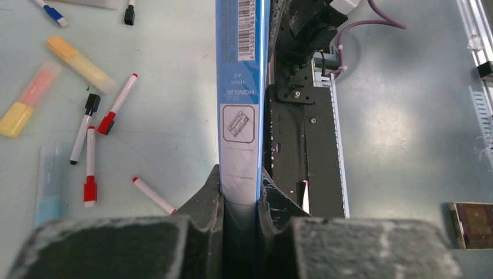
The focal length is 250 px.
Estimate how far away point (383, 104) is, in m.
0.485
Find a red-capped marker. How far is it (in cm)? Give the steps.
Pixel: (107, 123)
Edge pixels: (101, 133), (136, 73)
Apparent size = sqrt((136 - 101)**2 + (133 - 73)**2) = 69 px
True size ~ 10.6 cm
Distance = focal length * true size / apparent size = 250 * 10.6 / 69 = 38.4 cm
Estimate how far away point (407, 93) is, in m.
0.508
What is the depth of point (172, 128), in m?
0.383
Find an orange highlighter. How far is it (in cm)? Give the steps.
Pixel: (14, 120)
Edge pixels: (4, 135), (55, 62)
Apparent size = sqrt((55 - 4)**2 + (135 - 62)**2) = 89 px
True size ~ 12.0 cm
Distance = focal length * true size / apparent size = 250 * 12.0 / 89 = 33.7 cm
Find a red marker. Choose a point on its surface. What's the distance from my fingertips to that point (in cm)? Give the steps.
Where the fingertips would meet: at (245, 170), depth ~ 14.9 cm
Red marker: at (89, 186), depth ~ 32.4 cm
Forward = object depth - fingertip depth = 32.4 - 14.9 = 17.5 cm
Right of the fingertips ~ -20.5 cm
Down from the fingertips ~ 4.2 cm
Distance = sqrt(forward**2 + right**2 + down**2) = sqrt(17.5**2 + (-20.5)**2 + 4.2**2) = 27.3 cm
